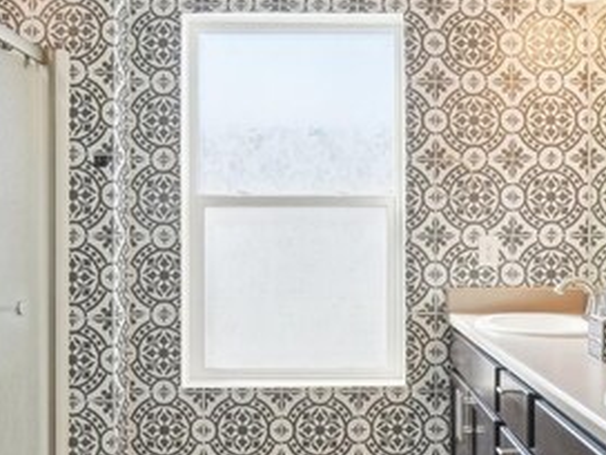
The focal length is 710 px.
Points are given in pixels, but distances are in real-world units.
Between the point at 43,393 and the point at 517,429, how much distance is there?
1742 millimetres

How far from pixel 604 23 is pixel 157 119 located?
171cm

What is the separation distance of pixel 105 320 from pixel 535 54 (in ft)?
6.24

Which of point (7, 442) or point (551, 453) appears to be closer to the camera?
point (551, 453)

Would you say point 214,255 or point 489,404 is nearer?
point 489,404

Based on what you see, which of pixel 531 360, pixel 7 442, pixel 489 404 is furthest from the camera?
pixel 7 442

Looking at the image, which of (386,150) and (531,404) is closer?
(531,404)

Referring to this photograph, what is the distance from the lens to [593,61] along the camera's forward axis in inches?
104

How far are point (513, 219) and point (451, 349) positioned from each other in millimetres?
551

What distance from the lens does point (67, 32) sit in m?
2.70

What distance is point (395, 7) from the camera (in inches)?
107

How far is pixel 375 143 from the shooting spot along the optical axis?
281cm

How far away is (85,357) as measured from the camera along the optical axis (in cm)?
265

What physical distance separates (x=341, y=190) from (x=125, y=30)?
1.02 m

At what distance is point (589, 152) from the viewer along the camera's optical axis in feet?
8.71

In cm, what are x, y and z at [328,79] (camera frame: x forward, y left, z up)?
(283, -11, 58)

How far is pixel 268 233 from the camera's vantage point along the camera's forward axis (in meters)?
2.82

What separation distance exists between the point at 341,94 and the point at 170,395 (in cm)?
135

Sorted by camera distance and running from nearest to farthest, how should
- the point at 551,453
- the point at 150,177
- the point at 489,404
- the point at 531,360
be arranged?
the point at 551,453
the point at 531,360
the point at 489,404
the point at 150,177

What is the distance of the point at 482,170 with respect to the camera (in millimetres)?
2686

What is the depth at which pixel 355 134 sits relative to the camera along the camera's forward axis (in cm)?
282

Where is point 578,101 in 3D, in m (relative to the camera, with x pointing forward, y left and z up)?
(2.67, -1.06, 0.48)

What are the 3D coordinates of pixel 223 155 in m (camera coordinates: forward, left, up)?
(2.84, 0.31, 0.28)
